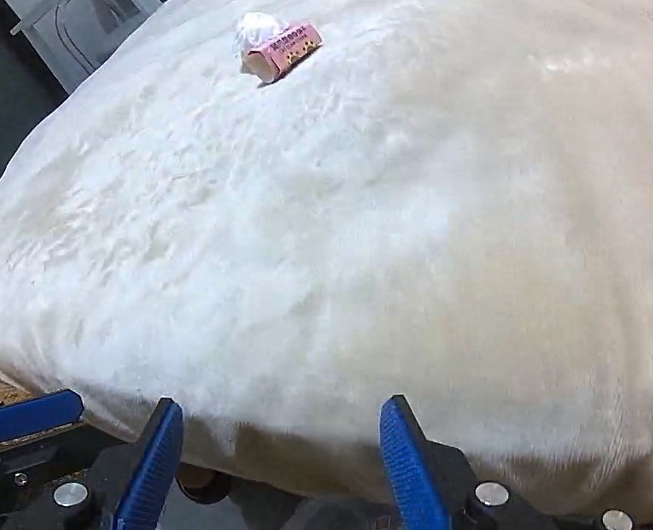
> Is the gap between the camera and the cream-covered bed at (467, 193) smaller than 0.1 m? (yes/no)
no
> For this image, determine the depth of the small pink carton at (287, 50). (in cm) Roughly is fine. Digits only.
34
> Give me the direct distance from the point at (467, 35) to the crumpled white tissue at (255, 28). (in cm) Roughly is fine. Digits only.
19
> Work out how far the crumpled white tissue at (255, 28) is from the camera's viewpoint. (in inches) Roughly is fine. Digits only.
14
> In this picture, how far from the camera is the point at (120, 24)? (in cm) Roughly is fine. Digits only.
158
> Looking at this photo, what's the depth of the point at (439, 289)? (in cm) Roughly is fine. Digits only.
19
